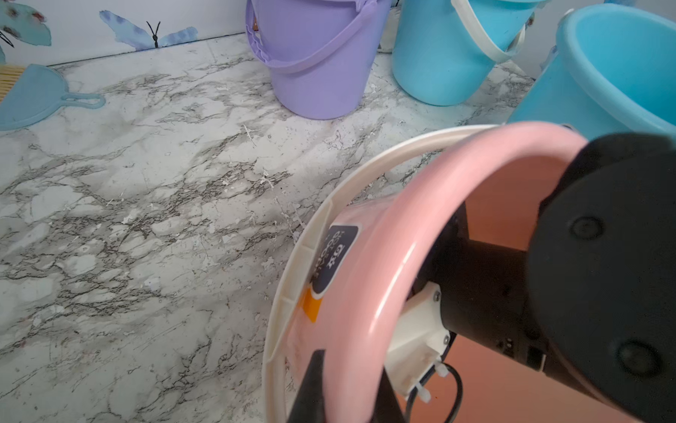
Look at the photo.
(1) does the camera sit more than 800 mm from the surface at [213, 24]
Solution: Nope
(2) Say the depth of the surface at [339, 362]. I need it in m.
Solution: 0.062 m
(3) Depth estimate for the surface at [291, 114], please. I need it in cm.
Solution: 41.9 cm
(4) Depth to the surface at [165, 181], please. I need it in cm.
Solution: 33.8 cm
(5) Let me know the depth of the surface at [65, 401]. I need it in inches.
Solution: 9.0 in
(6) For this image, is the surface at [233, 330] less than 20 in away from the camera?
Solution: Yep
